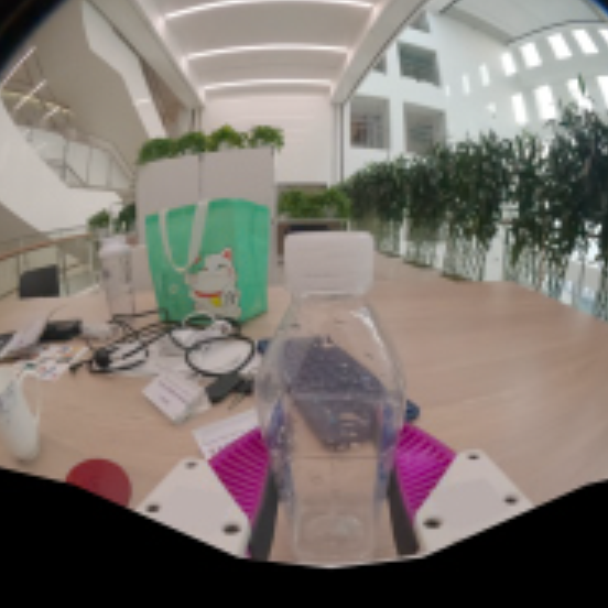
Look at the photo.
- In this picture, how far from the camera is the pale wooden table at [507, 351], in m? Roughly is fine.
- ~0.44 metres.
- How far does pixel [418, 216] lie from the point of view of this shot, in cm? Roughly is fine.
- ~331 centimetres.
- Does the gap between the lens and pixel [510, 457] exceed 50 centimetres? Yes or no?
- No.
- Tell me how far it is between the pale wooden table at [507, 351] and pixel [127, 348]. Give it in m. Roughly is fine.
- ~0.73 metres.
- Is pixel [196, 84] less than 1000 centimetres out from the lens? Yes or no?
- Yes.
